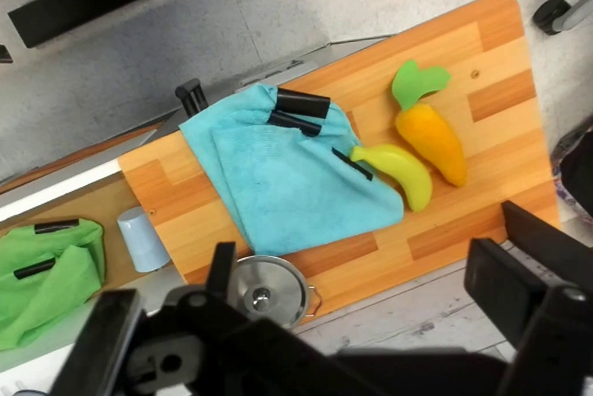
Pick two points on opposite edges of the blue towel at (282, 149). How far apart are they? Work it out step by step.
Actual span ≈ 16.4 cm
Edges: (247, 89), (335, 240)
Span in the image = √((335 - 247)² + (240 - 89)²) = 175 px
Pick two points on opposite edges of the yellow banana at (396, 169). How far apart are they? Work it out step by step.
Actual span ≈ 7.6 cm
Edges: (369, 147), (430, 197)
Span in the image = √((430 - 369)² + (197 - 147)²) = 79 px
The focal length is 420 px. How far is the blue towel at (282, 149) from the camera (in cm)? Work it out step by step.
Distance from the camera = focal length · actual span / span in the image = 420 · 16.4 / 175 = 39.4 cm
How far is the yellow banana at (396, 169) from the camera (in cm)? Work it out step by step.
Distance from the camera = focal length · actual span / span in the image = 420 · 7.6 / 79 = 40.4 cm
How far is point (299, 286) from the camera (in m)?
0.400
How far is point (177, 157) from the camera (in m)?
0.406
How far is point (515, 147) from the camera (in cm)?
41.4
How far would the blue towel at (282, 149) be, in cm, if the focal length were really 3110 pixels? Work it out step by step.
Distance from the camera = focal length · actual span / span in the image = 3110 · 16.4 / 175 = 291.5 cm
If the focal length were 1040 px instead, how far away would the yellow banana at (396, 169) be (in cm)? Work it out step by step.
Distance from the camera = focal length · actual span / span in the image = 1040 · 7.6 / 79 = 100.1 cm
